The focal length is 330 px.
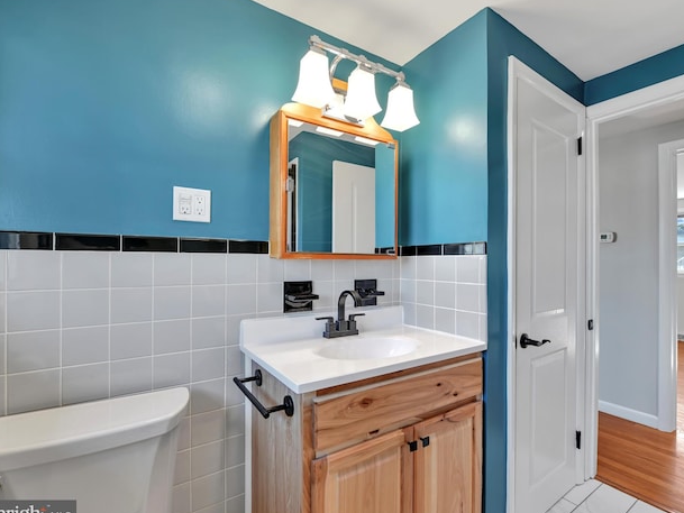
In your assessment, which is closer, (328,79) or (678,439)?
(328,79)

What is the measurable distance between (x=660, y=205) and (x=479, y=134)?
1.93m

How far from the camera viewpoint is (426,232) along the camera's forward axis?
5.33ft

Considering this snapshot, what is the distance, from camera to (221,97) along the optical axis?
130 cm

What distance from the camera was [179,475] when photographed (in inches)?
46.7

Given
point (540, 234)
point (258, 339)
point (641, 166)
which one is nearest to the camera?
point (258, 339)

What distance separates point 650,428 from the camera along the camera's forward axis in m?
2.32

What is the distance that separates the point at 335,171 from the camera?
155 centimetres

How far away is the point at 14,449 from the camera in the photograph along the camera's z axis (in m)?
0.77

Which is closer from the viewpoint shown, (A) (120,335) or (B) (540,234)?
(A) (120,335)

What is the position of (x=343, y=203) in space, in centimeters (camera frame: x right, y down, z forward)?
(1, -25, 158)

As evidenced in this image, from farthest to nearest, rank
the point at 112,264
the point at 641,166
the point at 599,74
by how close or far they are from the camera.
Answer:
the point at 641,166 > the point at 599,74 > the point at 112,264

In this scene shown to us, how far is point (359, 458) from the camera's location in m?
0.98

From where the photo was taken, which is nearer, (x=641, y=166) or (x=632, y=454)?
(x=632, y=454)

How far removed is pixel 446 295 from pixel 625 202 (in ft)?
6.85

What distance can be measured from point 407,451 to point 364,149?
129 cm

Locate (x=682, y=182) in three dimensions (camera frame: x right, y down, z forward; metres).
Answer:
(4.30, -0.94, 4.11)

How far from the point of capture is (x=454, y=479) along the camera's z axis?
121cm

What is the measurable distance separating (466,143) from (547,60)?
2.54ft

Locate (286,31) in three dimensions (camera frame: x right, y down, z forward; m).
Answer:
(-0.24, -0.98, 1.46)

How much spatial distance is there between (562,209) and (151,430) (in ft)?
6.48

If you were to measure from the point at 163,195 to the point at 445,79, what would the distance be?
4.36 feet

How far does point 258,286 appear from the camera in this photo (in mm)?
1369
